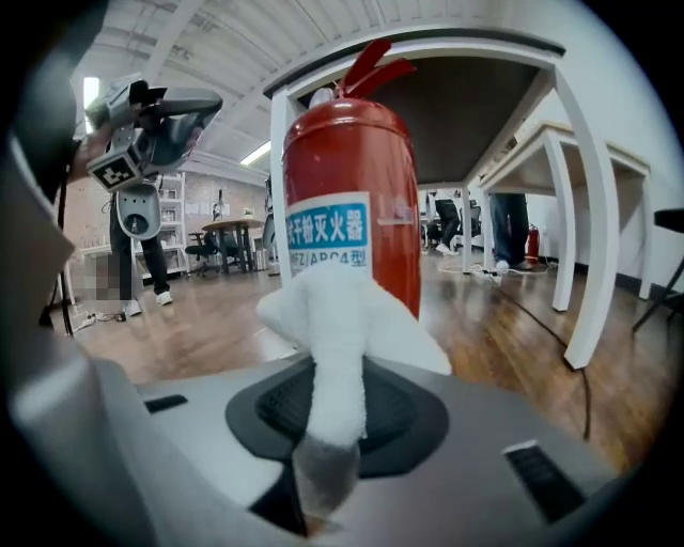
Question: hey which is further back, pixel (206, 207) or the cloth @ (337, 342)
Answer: Pixel (206, 207)

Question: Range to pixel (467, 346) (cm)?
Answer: 35.8 centimeters

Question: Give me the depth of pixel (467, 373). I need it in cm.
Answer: 27.3 centimeters

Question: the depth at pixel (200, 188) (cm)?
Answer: 293.7 centimeters

